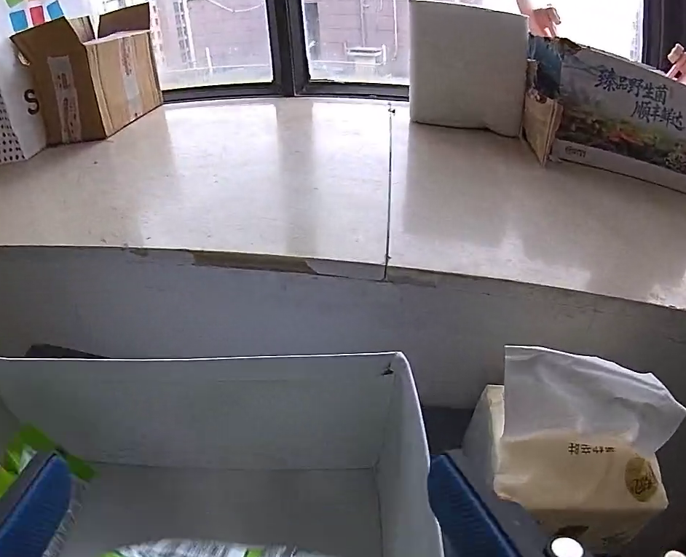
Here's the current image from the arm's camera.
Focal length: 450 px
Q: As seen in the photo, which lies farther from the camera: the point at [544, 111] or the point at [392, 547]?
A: the point at [544, 111]
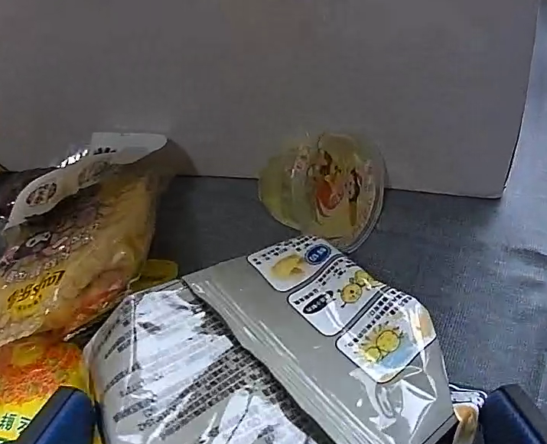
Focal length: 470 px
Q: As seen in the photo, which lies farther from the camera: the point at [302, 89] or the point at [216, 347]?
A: the point at [302, 89]
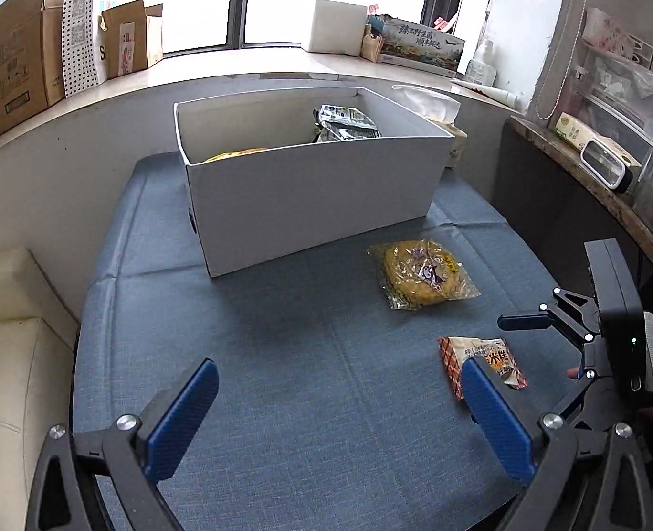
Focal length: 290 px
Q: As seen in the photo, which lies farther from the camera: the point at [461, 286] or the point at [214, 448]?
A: the point at [461, 286]
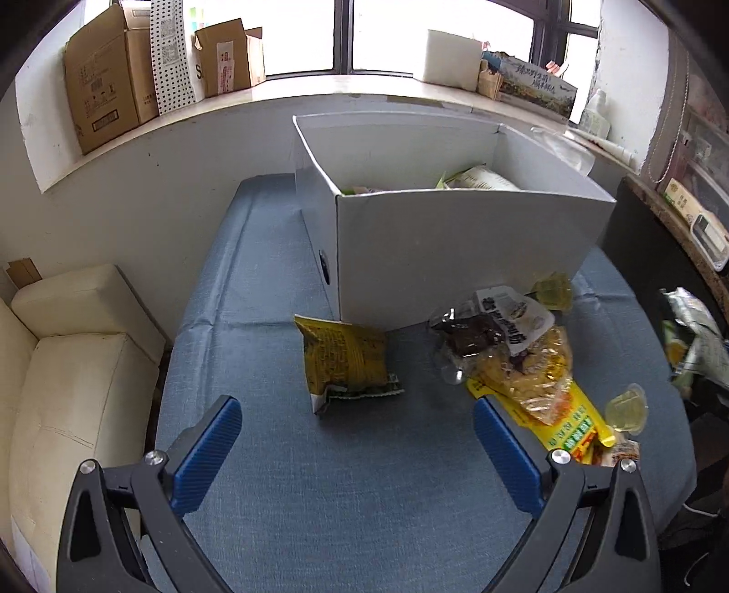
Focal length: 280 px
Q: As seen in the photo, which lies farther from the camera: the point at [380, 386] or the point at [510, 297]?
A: the point at [510, 297]
